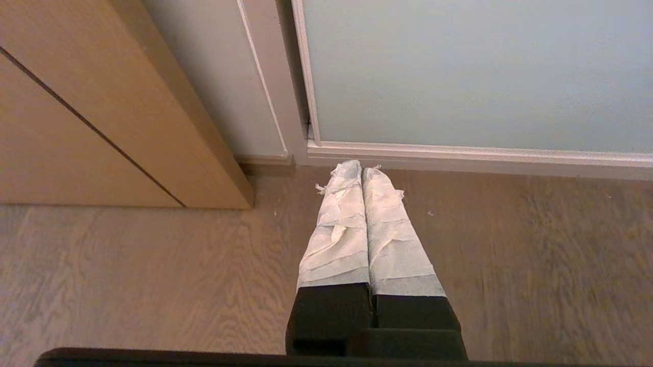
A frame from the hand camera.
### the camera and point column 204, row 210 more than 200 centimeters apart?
no

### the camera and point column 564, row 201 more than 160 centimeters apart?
no

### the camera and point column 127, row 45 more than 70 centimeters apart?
no

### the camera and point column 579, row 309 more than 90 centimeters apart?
no

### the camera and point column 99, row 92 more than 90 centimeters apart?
no

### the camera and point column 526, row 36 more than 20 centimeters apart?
yes

